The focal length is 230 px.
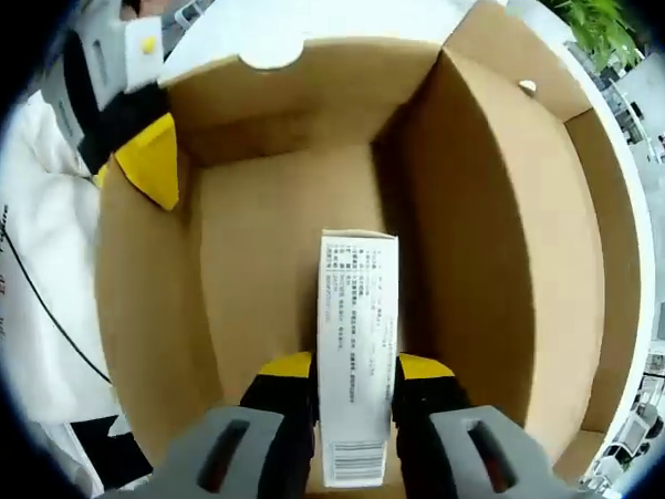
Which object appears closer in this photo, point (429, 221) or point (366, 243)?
point (366, 243)

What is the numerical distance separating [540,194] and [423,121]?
0.07 meters

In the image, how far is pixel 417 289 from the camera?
14.0cm

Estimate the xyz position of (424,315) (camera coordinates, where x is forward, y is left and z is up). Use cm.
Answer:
(13.7, -5.8, -4.3)

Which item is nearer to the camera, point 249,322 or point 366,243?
point 366,243

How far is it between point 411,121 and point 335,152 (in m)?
0.06

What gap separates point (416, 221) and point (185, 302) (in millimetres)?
155

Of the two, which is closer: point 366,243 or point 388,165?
point 366,243

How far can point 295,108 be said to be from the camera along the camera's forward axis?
0.359ft

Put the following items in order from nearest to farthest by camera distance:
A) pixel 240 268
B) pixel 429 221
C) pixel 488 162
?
pixel 488 162, pixel 429 221, pixel 240 268

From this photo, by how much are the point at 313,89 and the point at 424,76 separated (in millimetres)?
56

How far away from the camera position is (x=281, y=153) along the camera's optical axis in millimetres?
154

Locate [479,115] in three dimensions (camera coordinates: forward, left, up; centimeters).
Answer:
(6.3, -5.4, 5.0)

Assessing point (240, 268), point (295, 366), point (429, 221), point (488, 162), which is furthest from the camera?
point (240, 268)

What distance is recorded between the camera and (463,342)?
9.6 cm

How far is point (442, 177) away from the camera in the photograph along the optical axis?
0.10 meters

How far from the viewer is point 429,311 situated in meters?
0.13

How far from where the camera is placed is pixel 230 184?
152 mm

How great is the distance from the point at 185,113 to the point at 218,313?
126mm

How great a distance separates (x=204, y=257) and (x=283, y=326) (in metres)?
0.07

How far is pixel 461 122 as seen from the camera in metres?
0.07

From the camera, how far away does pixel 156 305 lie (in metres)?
0.10

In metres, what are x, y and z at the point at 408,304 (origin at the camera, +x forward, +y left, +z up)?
(0.140, -0.048, -0.035)
